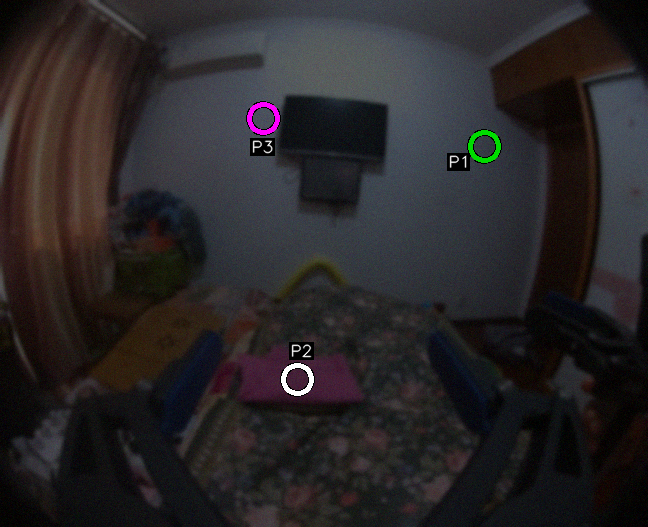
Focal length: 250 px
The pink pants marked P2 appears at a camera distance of 0.50 m.
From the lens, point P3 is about 1.57 m away.
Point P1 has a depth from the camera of 1.64 m.
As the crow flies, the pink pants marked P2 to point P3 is 1.73 m.
